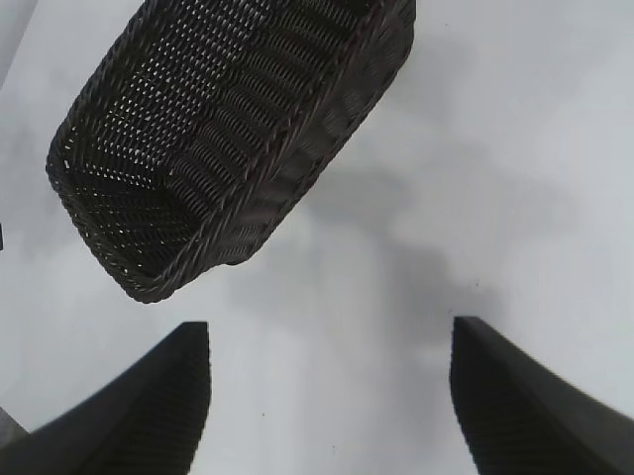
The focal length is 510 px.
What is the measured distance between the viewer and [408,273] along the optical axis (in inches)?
13.74

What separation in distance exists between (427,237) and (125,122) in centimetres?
24.6

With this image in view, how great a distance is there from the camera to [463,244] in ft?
1.110

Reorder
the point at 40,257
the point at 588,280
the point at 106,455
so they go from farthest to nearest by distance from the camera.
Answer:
the point at 40,257, the point at 588,280, the point at 106,455

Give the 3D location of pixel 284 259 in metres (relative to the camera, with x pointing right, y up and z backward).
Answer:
(-0.028, -0.026, -0.397)

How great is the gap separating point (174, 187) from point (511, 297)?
0.281 meters

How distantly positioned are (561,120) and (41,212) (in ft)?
1.713

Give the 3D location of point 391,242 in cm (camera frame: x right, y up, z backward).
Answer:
(5.1, -1.2, -36.1)

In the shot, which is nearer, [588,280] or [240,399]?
[588,280]

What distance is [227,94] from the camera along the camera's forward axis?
1.410 ft

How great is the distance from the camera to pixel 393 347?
338 mm

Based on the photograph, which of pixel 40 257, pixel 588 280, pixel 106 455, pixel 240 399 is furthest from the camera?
pixel 40 257

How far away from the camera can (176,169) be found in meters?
0.433

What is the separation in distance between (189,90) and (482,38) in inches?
9.10

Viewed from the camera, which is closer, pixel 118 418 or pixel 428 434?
pixel 118 418

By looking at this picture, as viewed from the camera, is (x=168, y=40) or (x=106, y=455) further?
(x=168, y=40)

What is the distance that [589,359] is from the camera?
0.288 metres

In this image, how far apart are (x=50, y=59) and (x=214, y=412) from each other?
0.505 meters

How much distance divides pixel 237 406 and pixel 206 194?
175 mm

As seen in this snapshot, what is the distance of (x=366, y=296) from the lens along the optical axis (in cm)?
35.8

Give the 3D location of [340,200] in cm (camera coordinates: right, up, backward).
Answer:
(1.5, 2.0, -39.0)

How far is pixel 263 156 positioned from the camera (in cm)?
29.2

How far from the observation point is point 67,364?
0.480m
